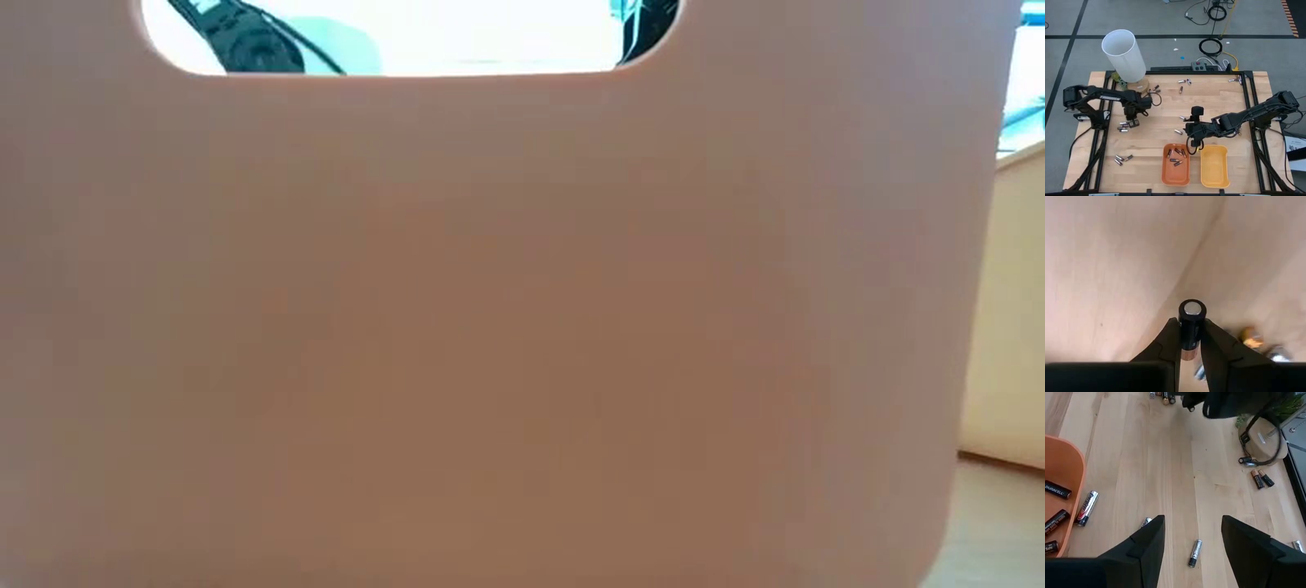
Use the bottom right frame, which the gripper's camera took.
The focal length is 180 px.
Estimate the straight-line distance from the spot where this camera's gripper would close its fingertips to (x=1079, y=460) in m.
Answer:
0.148

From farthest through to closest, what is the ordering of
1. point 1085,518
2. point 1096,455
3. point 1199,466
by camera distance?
point 1199,466, point 1096,455, point 1085,518

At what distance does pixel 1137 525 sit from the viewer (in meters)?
0.261

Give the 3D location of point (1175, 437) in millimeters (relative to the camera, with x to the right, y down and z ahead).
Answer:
(1, -107, 366)

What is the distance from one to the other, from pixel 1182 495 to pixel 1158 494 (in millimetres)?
44

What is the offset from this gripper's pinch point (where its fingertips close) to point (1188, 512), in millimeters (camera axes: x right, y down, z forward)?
(10, 20, 196)

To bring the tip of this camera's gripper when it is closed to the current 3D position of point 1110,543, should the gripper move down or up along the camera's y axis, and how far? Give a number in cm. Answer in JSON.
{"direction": "down", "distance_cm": 5.3}

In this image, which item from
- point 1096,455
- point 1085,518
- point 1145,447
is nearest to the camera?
point 1085,518

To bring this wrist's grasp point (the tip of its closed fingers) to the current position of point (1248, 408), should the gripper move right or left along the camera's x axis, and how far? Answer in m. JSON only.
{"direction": "right", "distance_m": 0.092}

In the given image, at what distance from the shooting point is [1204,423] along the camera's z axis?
42.4 cm

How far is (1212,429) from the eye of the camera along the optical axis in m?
0.428

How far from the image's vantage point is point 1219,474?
0.372m

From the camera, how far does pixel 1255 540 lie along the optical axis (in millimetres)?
72

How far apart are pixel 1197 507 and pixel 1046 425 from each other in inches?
10.77

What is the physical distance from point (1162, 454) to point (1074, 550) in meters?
0.209

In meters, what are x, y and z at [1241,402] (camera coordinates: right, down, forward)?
(0.090, -0.118, 0.235)

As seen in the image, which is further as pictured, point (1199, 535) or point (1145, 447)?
point (1145, 447)

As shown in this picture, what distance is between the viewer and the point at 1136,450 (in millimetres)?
315

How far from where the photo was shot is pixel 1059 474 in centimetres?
22.8

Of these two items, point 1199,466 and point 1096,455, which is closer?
point 1096,455

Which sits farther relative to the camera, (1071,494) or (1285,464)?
(1285,464)

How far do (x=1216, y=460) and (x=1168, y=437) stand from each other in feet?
0.374

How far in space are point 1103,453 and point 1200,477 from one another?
0.595 feet

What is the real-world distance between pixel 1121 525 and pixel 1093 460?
11.1 centimetres

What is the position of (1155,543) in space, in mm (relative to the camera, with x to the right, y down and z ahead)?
(-9, 24, 79)

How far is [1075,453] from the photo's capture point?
19.1 cm

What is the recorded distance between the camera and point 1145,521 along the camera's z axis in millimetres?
266
